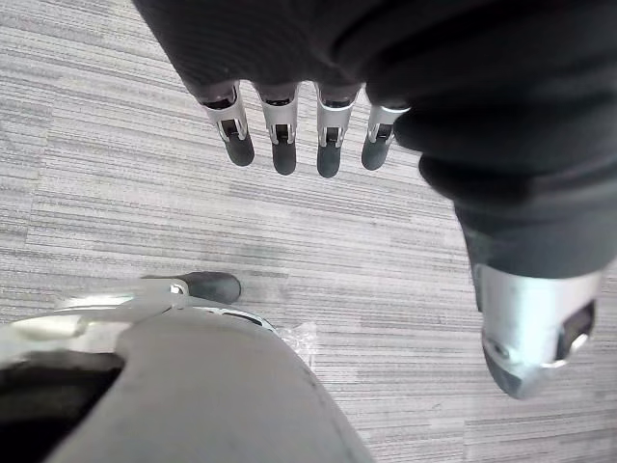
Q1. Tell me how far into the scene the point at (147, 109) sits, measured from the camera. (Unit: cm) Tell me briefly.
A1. The camera sees the point at (147, 109) at a depth of 53.3 cm.

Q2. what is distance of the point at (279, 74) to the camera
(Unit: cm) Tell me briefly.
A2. In camera coordinates, the point at (279, 74) has a depth of 8.2 cm.

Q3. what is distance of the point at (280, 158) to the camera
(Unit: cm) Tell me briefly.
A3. The point at (280, 158) lies at roughly 17.3 cm from the camera.

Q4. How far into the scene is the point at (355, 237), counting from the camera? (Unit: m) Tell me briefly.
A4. The point at (355, 237) lies at roughly 0.643 m from the camera.

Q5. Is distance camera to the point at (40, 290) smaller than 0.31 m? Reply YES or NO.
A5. NO

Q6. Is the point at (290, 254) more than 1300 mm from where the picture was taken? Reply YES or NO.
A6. NO

